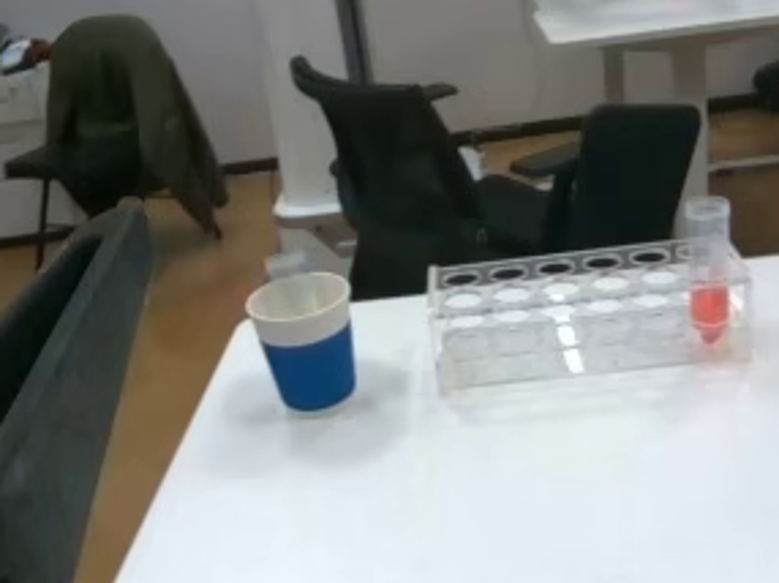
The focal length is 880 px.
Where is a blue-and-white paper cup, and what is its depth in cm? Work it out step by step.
Position in the image: (295, 309)
Edge pixels: (296, 276), (305, 410)
Size in pixels = √((305 - 296)² + (410 - 276)²) = 134 px
Actual size ≈ 10.2 cm
Distance = focal length · actual size / size in pixels = 880 · 10.2 / 134 = 67.0 cm
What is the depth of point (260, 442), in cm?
64.7
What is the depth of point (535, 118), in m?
3.65
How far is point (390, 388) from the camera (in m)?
0.69
